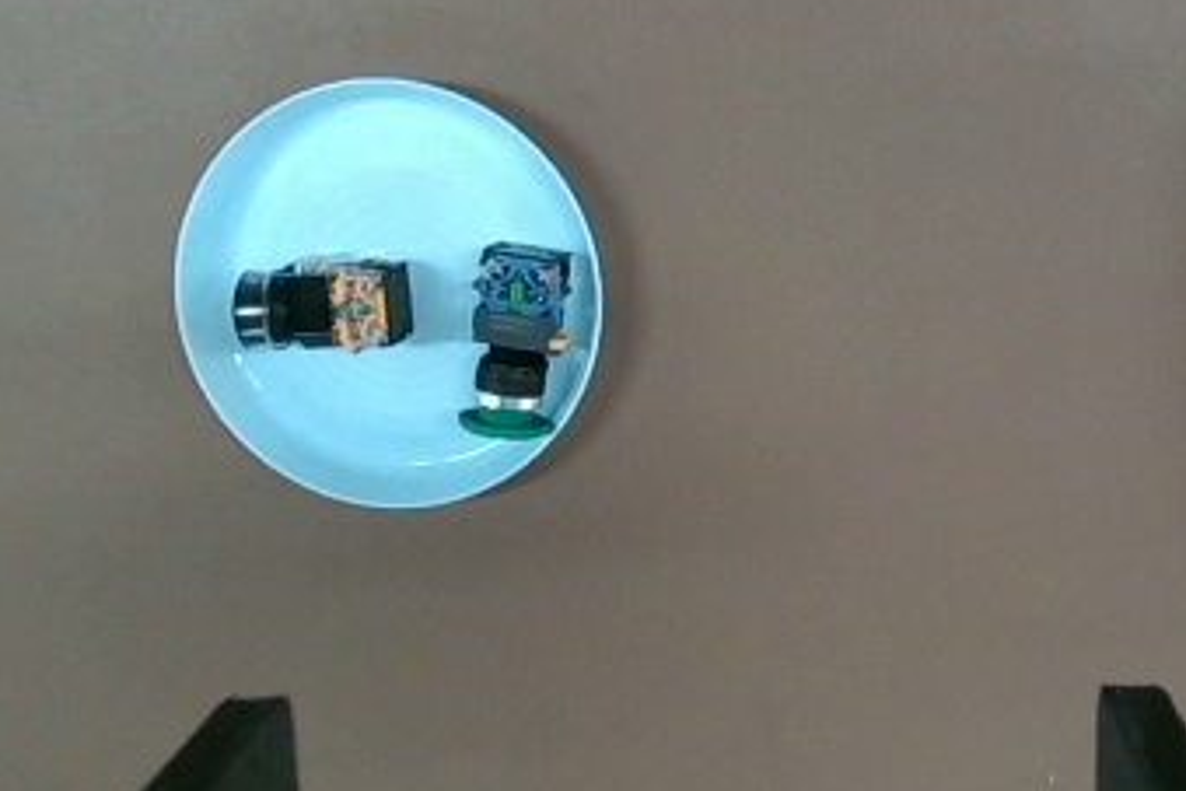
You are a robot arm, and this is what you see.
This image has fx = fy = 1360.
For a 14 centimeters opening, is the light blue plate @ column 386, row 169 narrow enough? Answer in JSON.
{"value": false}
